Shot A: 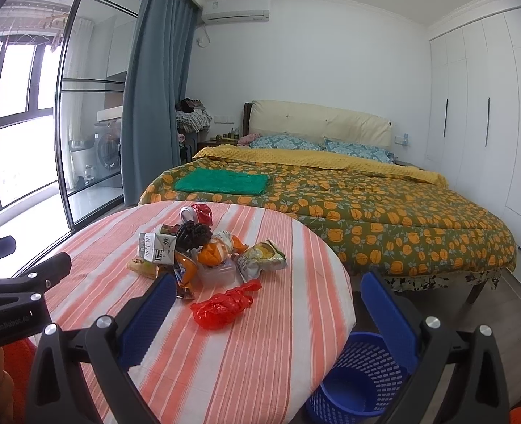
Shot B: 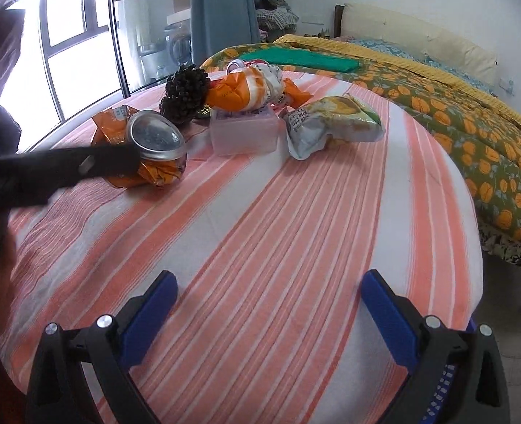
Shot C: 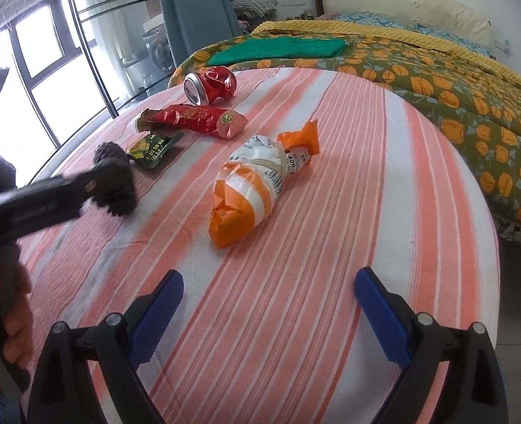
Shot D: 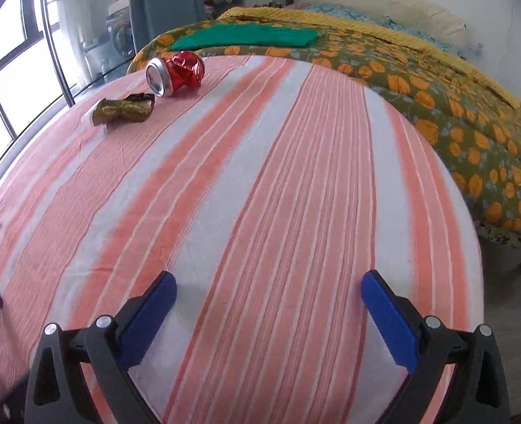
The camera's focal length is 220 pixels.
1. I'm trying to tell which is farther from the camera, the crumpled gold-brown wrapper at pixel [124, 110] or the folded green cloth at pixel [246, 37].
folded green cloth
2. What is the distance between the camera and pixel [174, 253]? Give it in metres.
0.121
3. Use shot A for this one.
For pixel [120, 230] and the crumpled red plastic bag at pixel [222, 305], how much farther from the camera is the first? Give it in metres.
0.222
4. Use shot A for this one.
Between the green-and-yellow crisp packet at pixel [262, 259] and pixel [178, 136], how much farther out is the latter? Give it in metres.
1.773
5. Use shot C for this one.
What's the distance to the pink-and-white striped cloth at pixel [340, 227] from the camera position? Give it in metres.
0.132
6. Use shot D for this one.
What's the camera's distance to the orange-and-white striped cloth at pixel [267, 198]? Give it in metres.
0.143
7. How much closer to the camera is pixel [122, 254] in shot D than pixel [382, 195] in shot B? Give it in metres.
0.035
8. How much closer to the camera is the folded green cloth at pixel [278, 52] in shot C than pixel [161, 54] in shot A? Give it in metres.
1.089
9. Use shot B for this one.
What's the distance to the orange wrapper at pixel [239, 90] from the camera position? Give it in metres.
0.160
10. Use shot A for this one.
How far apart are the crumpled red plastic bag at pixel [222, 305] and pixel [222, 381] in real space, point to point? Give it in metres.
0.106
